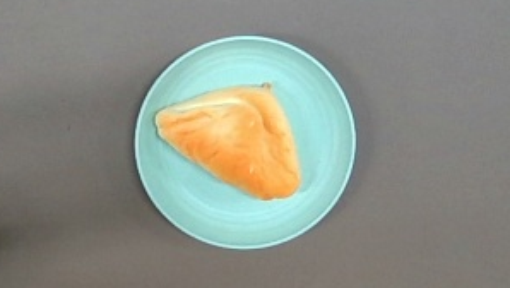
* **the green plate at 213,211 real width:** 7.9 in
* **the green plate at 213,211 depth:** 24.8 in
